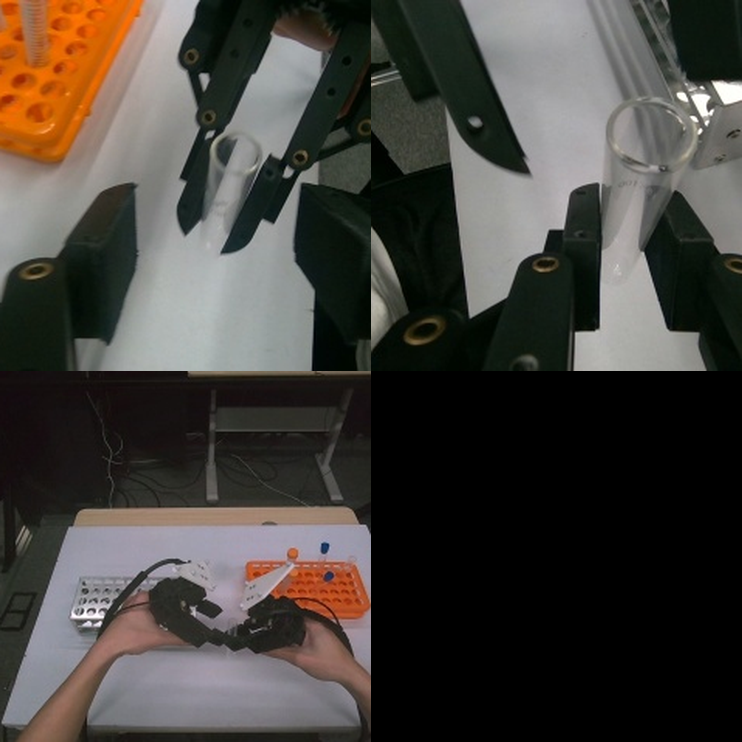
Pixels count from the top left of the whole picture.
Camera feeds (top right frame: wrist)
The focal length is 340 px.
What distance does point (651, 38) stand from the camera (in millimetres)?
248

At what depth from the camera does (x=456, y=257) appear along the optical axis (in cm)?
35.3

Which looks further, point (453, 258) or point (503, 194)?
point (453, 258)

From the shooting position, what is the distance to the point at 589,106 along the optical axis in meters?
0.262

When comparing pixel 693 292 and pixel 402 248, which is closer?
pixel 693 292

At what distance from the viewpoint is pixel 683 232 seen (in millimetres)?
72

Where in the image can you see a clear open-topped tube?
(640, 176)

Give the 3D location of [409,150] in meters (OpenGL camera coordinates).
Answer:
(-0.475, 0.113, -1.136)

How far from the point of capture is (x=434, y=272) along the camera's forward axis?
351mm

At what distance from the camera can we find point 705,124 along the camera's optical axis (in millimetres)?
185

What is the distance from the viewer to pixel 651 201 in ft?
0.230

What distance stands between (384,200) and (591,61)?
35.3 centimetres

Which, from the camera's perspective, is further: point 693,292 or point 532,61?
point 532,61

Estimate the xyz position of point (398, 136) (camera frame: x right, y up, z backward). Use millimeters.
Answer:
(-522, 162, -1166)

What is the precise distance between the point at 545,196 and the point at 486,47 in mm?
159

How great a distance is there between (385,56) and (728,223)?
1456 mm

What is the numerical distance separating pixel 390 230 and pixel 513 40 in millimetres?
235

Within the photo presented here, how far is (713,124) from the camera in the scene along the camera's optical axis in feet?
0.581
